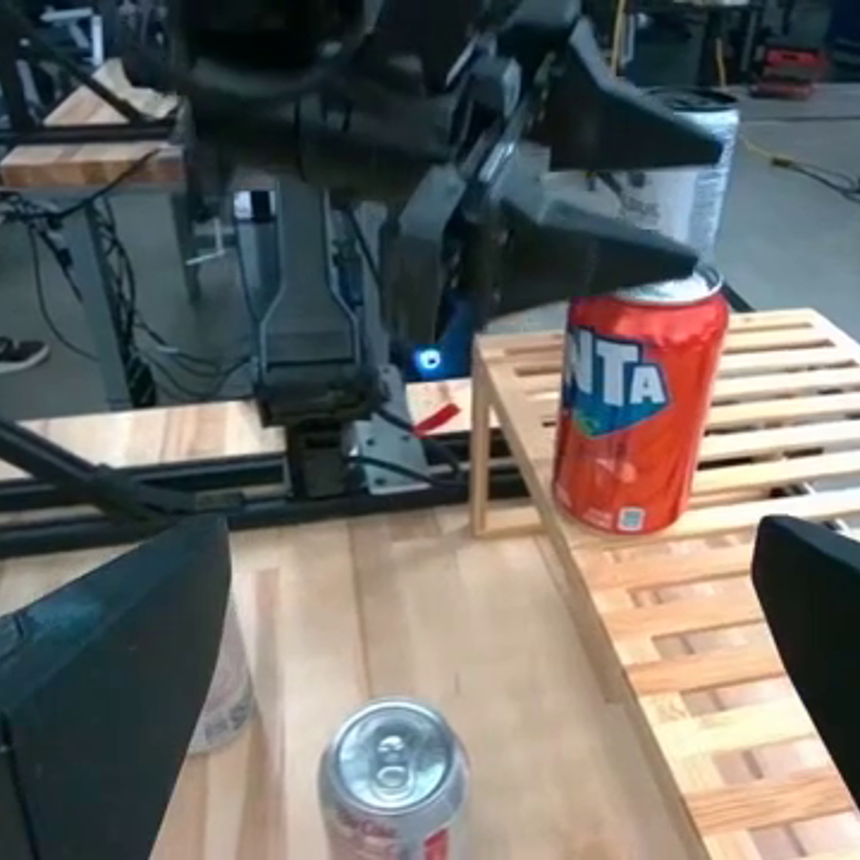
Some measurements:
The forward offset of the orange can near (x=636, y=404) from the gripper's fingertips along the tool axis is 21.1 cm.
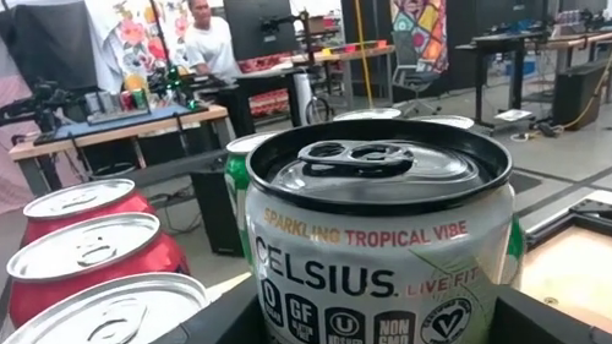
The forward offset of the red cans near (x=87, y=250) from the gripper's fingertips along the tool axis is 3.9 cm.
